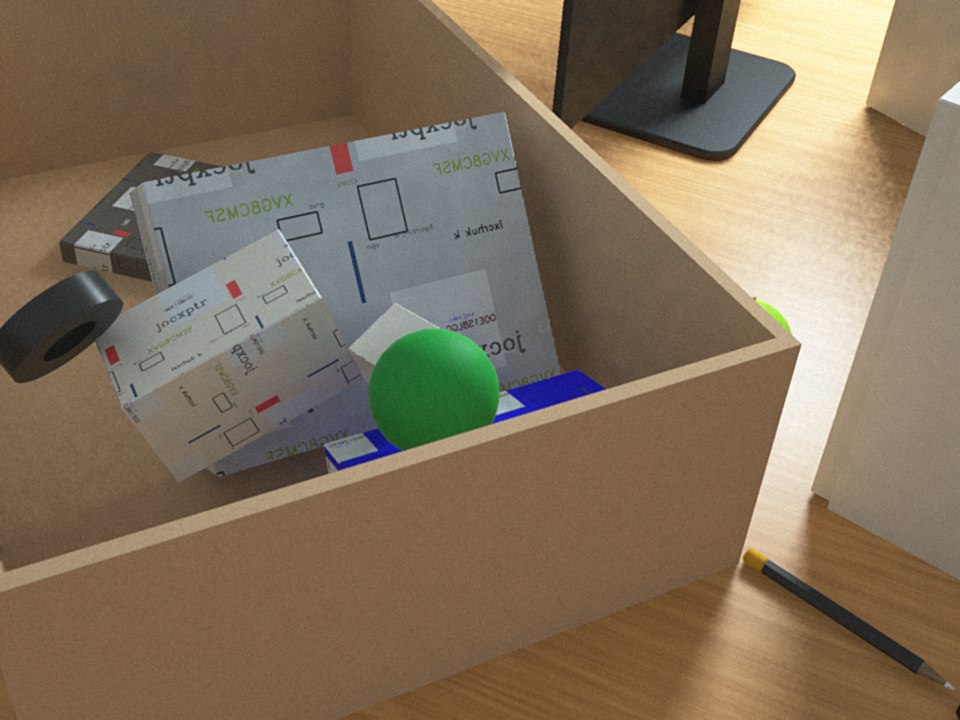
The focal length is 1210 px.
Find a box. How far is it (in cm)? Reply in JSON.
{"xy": [226, 356], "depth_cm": 62.6}
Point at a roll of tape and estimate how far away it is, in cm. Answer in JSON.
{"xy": [55, 320], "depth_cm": 58.9}
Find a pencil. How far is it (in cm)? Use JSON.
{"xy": [843, 616], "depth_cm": 68.6}
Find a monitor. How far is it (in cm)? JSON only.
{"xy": [660, 87], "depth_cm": 117.5}
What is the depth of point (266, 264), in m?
0.657
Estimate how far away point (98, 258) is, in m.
0.903
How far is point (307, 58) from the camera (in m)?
1.059
